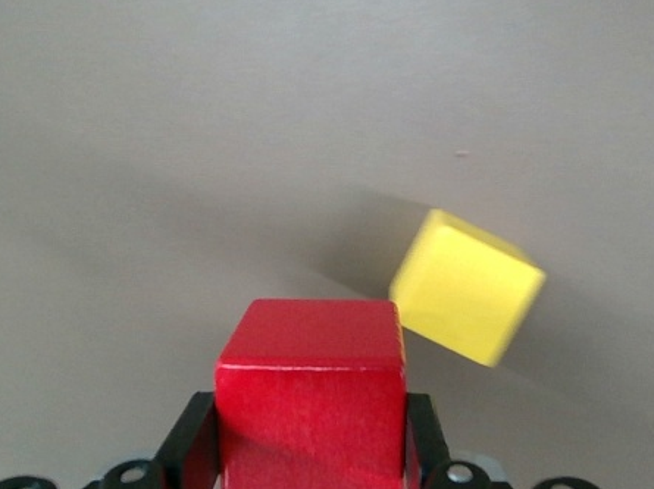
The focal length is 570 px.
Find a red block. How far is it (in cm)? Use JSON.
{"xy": [310, 389], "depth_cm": 14.6}
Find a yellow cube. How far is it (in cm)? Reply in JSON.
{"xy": [465, 287], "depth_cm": 24.8}
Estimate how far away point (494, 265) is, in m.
0.247
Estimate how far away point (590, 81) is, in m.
0.274
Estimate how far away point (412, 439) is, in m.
0.133
